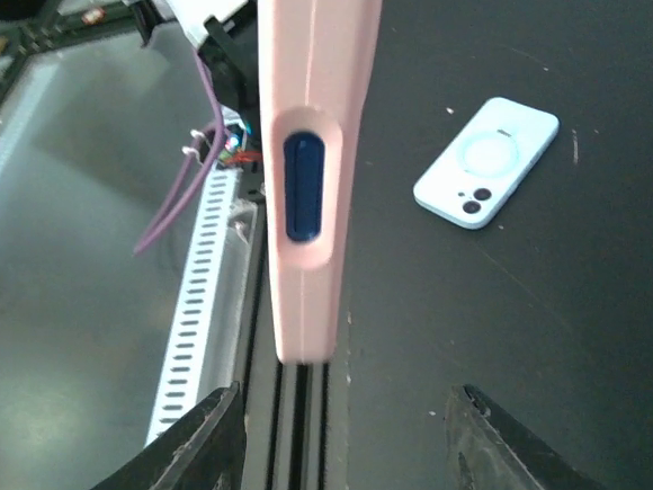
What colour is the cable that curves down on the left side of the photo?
The cable is purple.
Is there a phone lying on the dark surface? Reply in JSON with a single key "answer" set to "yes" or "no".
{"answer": "yes"}
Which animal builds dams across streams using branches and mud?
The beaver
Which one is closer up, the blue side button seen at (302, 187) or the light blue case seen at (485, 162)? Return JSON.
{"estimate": "blue side button"}
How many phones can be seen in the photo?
There is one phone in the photo.
